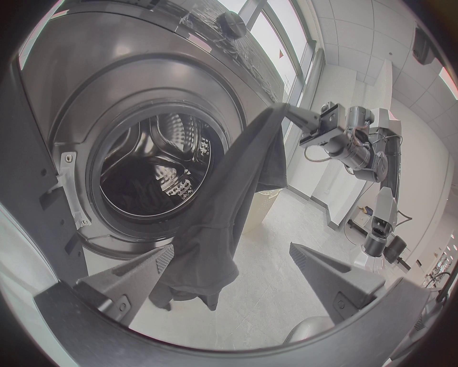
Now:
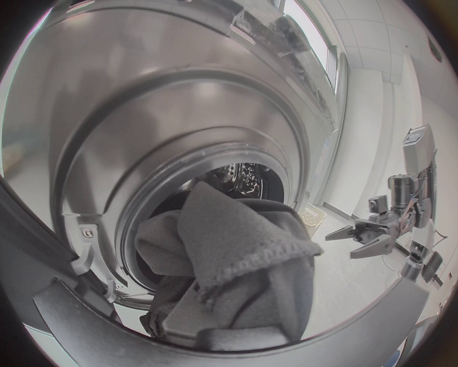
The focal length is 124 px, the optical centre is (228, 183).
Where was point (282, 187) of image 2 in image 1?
[221, 144]
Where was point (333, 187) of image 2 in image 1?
[294, 169]
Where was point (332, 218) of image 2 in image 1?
[291, 197]
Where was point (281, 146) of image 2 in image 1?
[216, 107]
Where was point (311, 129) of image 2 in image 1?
[247, 98]
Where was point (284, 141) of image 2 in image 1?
[218, 103]
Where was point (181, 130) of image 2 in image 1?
[138, 88]
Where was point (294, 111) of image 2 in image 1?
[227, 81]
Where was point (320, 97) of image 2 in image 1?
[256, 73]
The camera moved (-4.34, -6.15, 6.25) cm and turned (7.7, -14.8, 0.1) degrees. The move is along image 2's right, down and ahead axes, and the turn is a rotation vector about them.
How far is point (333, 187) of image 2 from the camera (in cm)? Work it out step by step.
Same point in image 1: (294, 169)
Lens distortion: too large to triangulate
Estimated depth ≈ 178.7 cm
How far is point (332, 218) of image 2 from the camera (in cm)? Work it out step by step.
Same point in image 1: (291, 197)
Lens distortion: too large to triangulate
Estimated depth ≈ 150.0 cm
